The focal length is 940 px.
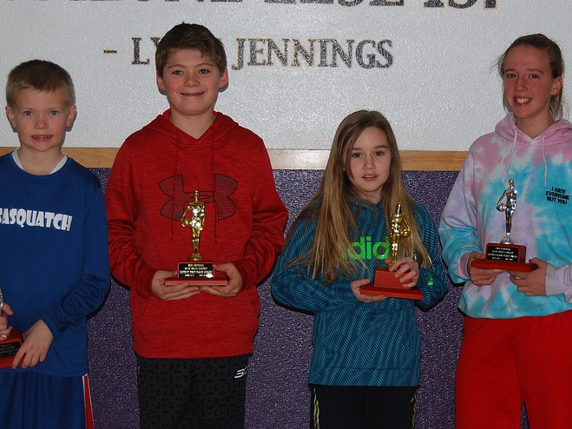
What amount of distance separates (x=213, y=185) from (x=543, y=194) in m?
0.99

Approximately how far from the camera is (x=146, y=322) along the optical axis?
2.79 metres

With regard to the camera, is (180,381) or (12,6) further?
(12,6)

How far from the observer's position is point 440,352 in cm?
333

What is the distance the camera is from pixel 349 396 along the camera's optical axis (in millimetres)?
2729

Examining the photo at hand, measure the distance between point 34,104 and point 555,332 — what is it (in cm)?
168

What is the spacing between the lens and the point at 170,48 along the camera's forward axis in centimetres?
284

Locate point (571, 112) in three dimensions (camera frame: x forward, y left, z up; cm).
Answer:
(328, -100, 36)

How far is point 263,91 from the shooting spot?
331 cm

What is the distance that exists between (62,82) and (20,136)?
0.68 feet

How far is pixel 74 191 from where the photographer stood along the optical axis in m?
2.83

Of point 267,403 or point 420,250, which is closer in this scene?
point 420,250

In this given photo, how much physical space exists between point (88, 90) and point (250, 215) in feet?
2.74

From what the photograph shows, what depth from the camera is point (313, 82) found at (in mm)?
3299

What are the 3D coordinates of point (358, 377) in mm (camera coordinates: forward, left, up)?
(2703, -209, -471)

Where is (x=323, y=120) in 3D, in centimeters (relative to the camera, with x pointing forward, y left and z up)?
(332, -13, 33)

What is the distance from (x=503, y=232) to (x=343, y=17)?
0.97 metres

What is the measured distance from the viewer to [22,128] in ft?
9.25

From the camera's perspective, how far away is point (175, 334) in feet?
9.04

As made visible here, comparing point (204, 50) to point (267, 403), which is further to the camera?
point (267, 403)

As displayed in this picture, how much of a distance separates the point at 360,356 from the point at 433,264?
1.22 ft
